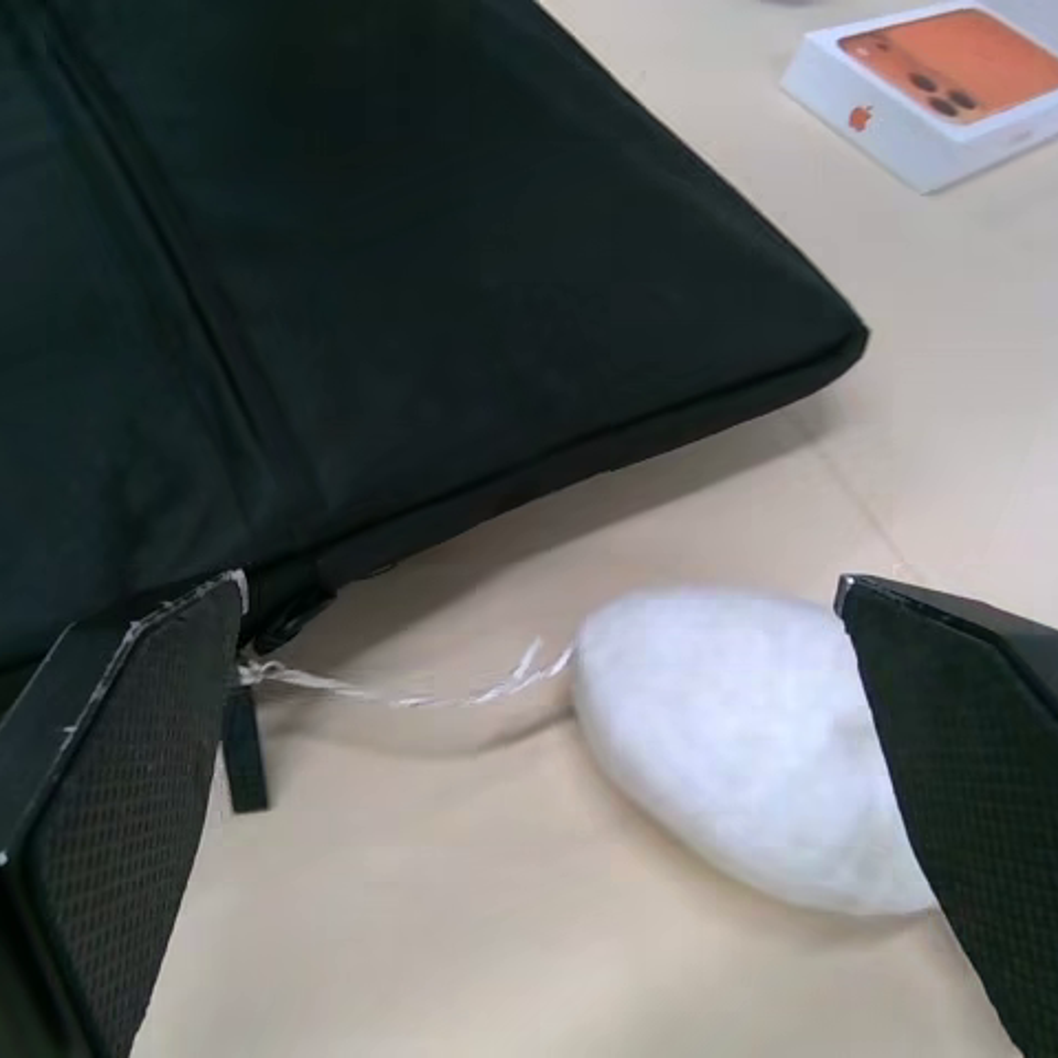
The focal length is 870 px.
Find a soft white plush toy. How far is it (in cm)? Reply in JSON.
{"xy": [721, 699], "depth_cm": 18.6}
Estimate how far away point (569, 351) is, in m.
0.20
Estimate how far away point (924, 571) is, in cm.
23.9
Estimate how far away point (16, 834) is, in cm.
5.6
